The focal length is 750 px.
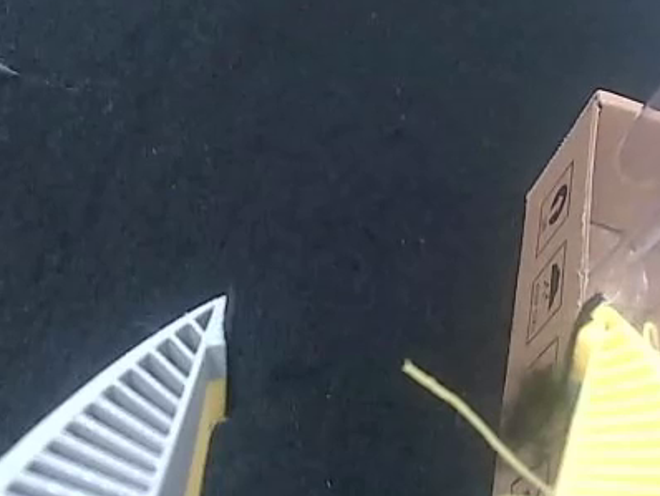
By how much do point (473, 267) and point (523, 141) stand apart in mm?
64

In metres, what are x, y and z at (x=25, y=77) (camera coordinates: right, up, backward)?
(-0.099, 0.056, -0.243)

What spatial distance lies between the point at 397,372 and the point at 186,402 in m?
0.126

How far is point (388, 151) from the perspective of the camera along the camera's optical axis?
26.3 centimetres

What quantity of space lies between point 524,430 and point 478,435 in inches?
0.78

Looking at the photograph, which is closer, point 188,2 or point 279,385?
point 279,385

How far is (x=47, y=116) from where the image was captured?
237mm

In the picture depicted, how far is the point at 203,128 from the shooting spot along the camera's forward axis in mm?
249

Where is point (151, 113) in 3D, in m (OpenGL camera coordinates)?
(-0.059, 0.044, -0.247)

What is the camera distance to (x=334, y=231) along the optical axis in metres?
0.239

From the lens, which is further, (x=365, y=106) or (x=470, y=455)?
(x=365, y=106)

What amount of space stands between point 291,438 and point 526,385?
63mm

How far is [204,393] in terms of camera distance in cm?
10.6

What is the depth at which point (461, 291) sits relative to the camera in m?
0.238

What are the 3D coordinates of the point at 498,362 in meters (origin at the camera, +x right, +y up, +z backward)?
(0.050, -0.034, -0.227)

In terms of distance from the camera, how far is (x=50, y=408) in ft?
0.620

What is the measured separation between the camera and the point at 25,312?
20.1 centimetres

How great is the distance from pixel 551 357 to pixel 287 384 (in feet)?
0.227

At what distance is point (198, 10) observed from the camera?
279 mm

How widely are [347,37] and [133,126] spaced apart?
95 mm

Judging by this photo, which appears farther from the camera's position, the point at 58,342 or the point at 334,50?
the point at 334,50
